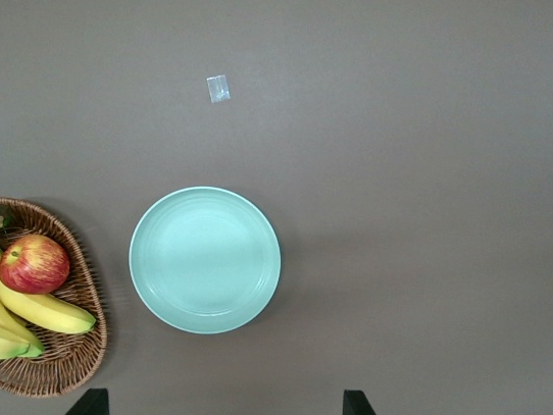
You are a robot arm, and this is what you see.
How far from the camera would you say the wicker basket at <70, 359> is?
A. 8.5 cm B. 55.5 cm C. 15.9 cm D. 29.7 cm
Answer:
B.
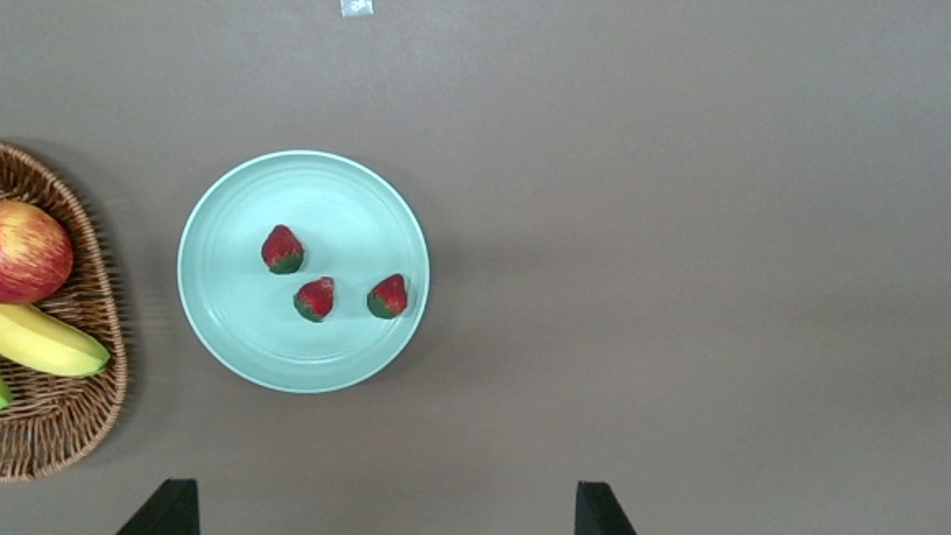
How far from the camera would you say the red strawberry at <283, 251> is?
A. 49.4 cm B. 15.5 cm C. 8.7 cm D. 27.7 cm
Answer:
A.
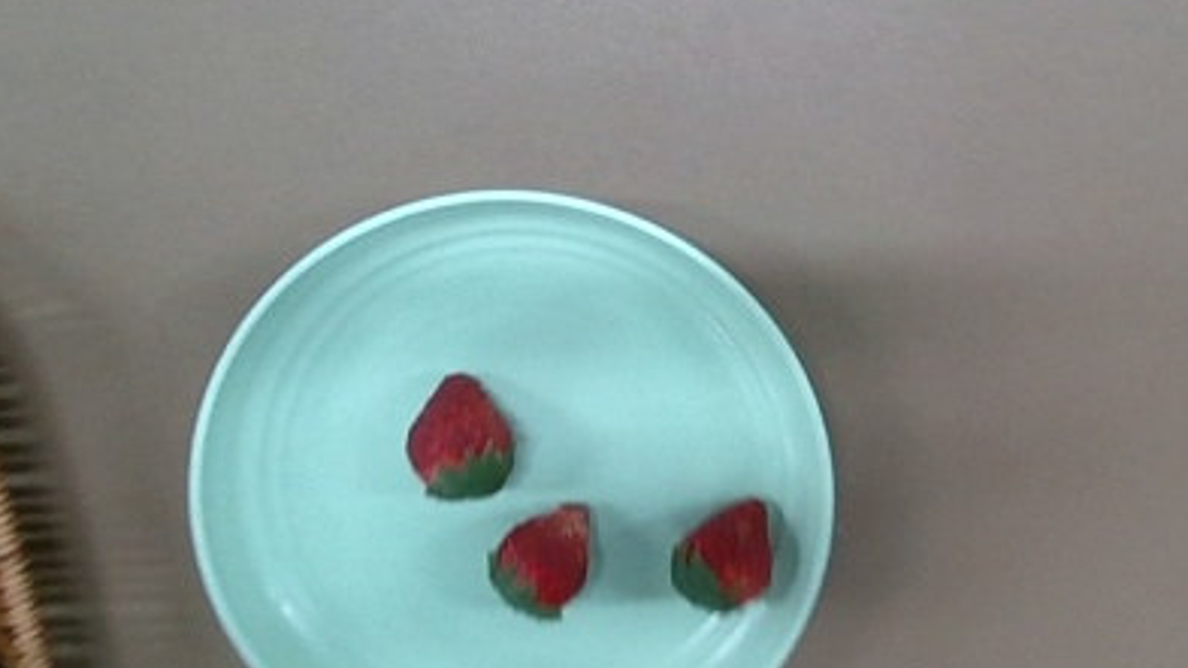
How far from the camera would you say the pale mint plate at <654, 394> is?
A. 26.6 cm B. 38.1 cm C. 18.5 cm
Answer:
B.
